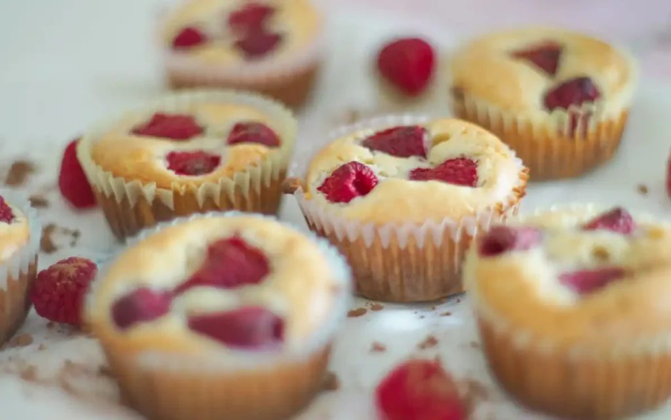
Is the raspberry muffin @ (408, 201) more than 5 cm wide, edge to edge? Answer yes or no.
Yes.
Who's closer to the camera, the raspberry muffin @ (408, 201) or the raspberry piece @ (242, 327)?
The raspberry piece.
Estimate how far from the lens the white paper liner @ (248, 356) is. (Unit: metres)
Estimated at 0.319 m.
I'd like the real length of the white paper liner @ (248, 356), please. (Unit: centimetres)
About 6.8 cm, I think.
